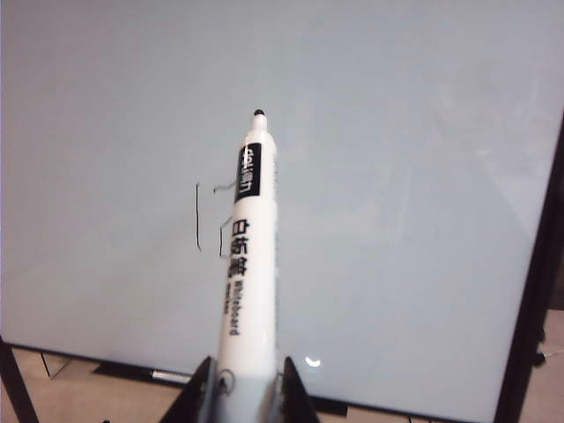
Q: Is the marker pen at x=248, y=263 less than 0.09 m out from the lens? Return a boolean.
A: false
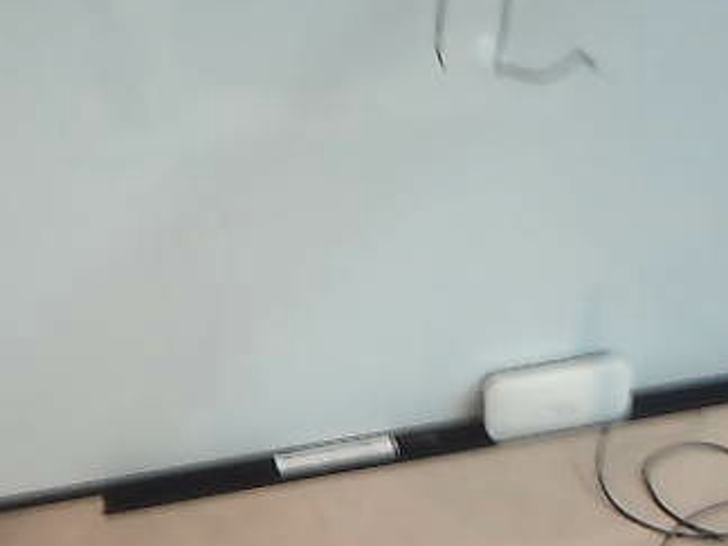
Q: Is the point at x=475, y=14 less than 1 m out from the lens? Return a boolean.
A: true
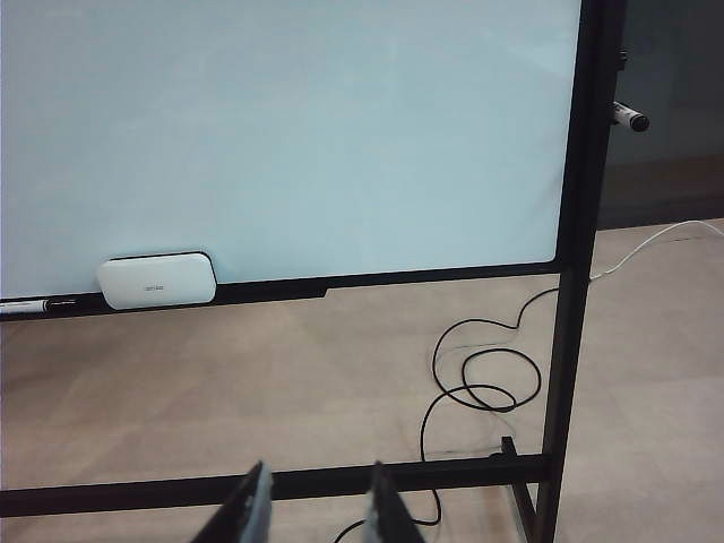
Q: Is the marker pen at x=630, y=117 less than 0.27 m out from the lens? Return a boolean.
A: false
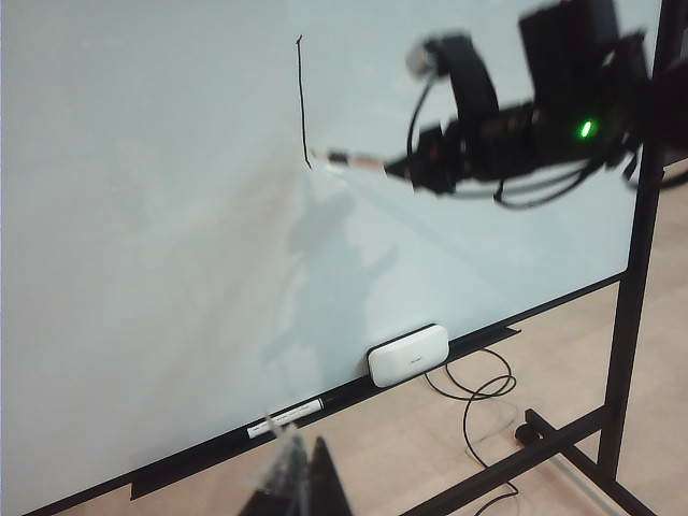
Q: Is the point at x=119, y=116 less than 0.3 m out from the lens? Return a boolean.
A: false
